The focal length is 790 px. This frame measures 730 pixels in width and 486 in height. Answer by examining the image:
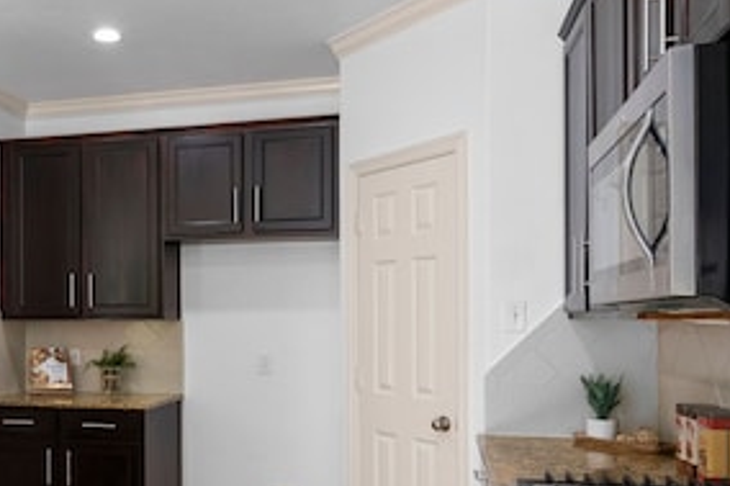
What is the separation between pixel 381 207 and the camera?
145 inches

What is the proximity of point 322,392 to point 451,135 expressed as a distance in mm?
1763

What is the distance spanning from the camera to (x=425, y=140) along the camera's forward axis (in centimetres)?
346

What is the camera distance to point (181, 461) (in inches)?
176

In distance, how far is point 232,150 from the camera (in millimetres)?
4293

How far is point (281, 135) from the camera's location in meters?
4.27

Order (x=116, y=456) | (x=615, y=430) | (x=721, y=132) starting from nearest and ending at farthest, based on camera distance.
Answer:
(x=721, y=132) < (x=615, y=430) < (x=116, y=456)

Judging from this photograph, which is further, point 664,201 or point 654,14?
point 654,14

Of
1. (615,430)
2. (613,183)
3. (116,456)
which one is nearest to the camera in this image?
(613,183)

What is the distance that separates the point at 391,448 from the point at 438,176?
47.2 inches

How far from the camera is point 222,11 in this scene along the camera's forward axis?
3440 millimetres

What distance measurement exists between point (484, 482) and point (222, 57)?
8.15 ft

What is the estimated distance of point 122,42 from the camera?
371 cm

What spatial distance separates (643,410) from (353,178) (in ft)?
5.16

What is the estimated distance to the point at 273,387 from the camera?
446cm

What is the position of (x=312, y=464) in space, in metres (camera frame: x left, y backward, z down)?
(0.31, -4.41, 1.25)

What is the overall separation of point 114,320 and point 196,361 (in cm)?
54

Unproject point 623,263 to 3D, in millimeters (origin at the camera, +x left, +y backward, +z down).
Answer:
(-528, -1834, 52)

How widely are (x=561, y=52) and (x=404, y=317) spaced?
119cm

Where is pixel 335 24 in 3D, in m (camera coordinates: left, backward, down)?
(0.16, -3.69, -0.96)

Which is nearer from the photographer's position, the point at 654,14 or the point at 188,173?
the point at 654,14

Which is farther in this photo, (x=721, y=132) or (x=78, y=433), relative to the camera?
(x=78, y=433)

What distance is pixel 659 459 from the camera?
9.09ft
